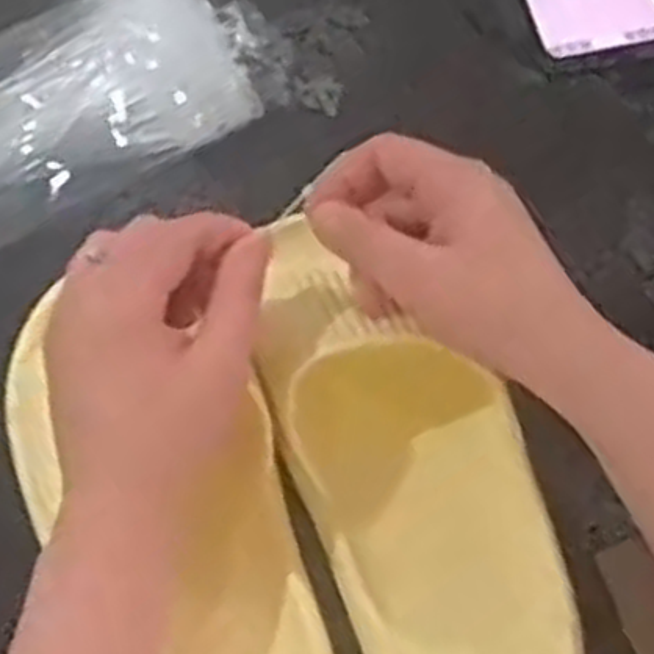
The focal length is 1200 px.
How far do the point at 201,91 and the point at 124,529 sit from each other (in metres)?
0.259

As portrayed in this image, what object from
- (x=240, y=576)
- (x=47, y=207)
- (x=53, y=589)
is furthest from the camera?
(x=47, y=207)

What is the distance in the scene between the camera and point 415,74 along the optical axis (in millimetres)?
657

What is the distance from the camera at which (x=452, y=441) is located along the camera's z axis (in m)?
0.512

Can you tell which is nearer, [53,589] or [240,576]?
[53,589]

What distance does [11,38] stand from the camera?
0.648 m

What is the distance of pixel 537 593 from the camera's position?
46.2 cm

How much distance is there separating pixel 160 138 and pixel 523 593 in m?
0.289

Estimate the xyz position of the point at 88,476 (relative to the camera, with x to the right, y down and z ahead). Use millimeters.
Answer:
(-85, 53, 442)

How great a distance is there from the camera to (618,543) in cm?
50.4

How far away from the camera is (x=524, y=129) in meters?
0.629

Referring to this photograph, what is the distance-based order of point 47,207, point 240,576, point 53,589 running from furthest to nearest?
point 47,207 > point 240,576 > point 53,589

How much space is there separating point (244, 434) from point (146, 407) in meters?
0.044

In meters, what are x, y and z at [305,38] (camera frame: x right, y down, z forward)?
(-0.012, -0.167, 0.683)

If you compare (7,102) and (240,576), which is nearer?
(240,576)

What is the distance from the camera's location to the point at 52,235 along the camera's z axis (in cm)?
59.5

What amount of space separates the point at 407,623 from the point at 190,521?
0.091 m

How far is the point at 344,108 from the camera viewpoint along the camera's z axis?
0.653 m

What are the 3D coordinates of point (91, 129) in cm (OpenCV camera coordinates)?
(-11.8, -10.0, 60.4)

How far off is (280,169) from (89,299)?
211 mm

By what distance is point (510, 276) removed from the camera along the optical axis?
1.489 feet
